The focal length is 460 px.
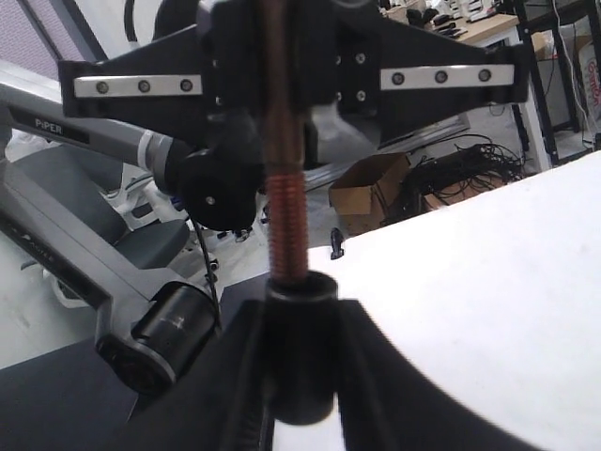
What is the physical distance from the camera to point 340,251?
2.318 ft

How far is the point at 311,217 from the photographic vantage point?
8.184 ft

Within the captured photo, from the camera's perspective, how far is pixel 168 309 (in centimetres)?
43.5

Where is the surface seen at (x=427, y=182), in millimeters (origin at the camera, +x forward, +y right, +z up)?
(1892, 520, 89)

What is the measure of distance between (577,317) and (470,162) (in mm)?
1538

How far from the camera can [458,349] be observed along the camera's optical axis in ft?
1.484

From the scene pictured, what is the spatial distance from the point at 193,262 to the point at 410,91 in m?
2.491

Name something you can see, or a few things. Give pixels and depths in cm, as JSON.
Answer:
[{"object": "black sleeve", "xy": [301, 349], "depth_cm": 10.7}, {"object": "desk", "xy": [470, 309], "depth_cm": 49.2}]

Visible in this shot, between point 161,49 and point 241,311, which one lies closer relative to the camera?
point 241,311

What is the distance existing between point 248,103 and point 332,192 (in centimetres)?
200.5

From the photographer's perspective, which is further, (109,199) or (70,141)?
(109,199)

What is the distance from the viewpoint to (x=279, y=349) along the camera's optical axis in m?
0.109

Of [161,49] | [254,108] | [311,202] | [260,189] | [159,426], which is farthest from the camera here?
[311,202]

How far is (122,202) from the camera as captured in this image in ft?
7.964

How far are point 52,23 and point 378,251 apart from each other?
342.8 cm

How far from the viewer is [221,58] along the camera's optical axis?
9.0cm

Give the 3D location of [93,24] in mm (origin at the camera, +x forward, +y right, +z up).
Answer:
(3389, -1519, 1312)

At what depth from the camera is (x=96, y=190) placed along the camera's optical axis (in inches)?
92.85
